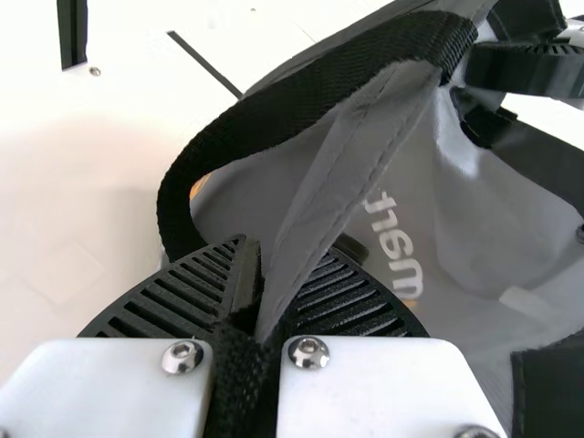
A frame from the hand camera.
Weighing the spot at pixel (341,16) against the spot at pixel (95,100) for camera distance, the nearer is the spot at pixel (95,100).
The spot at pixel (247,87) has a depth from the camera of 64 cm.
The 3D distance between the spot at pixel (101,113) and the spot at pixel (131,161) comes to 8 cm.
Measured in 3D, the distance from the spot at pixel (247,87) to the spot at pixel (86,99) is 27 cm.
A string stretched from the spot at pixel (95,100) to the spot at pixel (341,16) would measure 53 cm.
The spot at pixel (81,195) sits 43 cm from the camera.
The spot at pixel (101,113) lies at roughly 49 cm from the camera.
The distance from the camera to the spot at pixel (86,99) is 48 cm.
